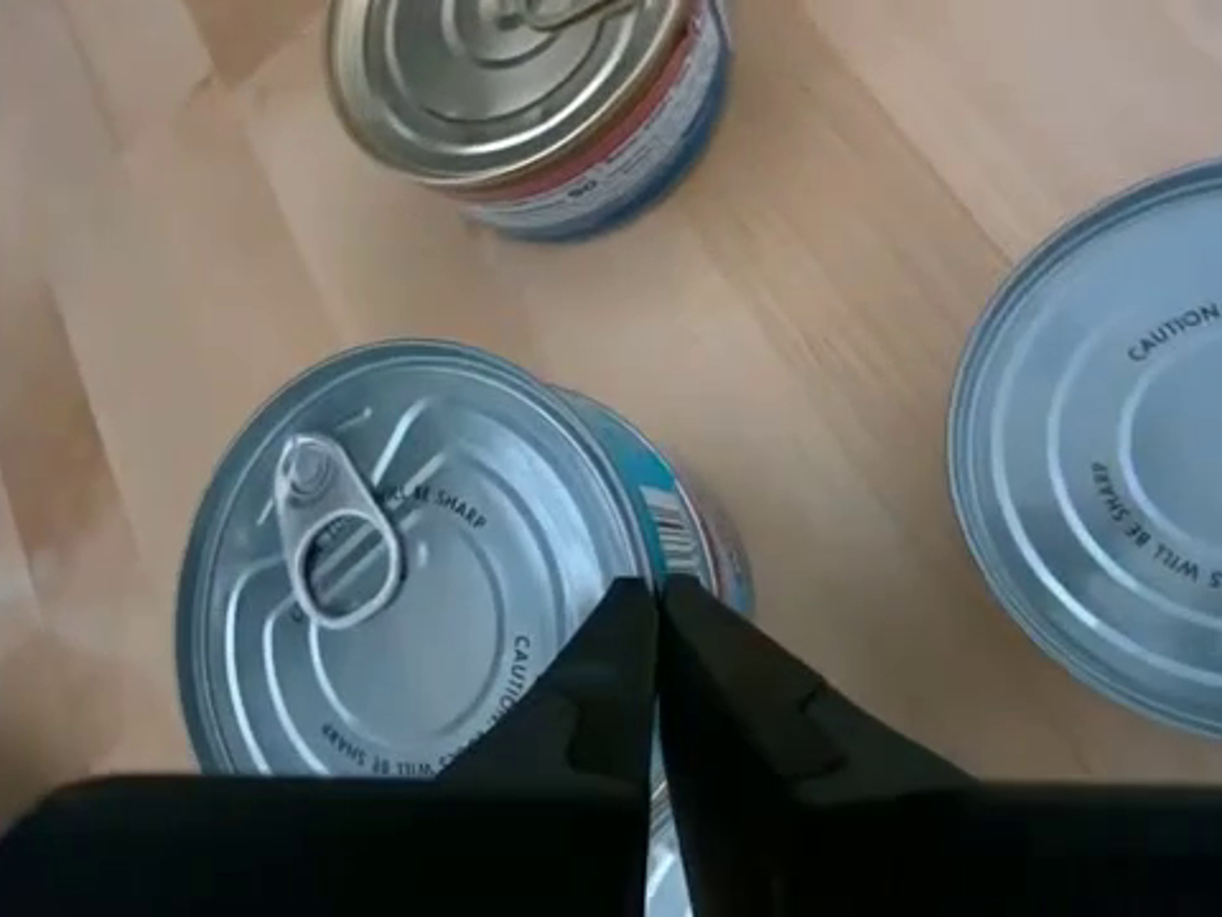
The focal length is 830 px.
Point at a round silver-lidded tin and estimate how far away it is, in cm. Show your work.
Position in the image: (1174, 393)
Endpoints: (1171, 174), (1171, 722)
Size in the image = 722 − 174 = 548 px
Physical size ≈ 8.3 cm
Distance = focal length × physical size / size in the image = 830 × 8.3 / 548 = 12.6 cm
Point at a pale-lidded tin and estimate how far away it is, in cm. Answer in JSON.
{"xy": [535, 103], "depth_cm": 16.3}
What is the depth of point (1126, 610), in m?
0.122
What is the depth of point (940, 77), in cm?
16.9
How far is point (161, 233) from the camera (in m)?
0.262
